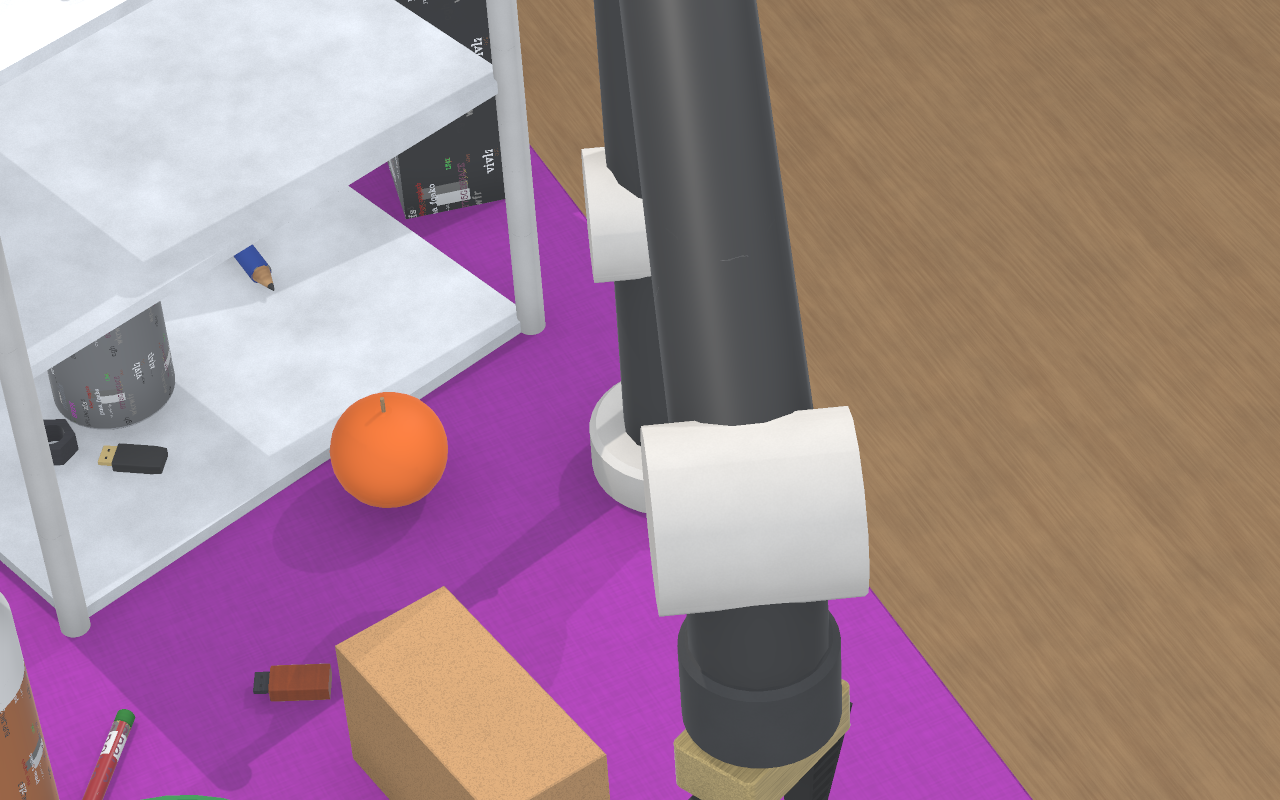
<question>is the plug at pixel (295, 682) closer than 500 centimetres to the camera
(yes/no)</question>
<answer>yes</answer>
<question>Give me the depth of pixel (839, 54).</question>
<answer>362 centimetres</answer>
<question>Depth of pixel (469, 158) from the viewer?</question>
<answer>221 centimetres</answer>
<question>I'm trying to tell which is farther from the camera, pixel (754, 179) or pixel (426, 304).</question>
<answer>pixel (426, 304)</answer>
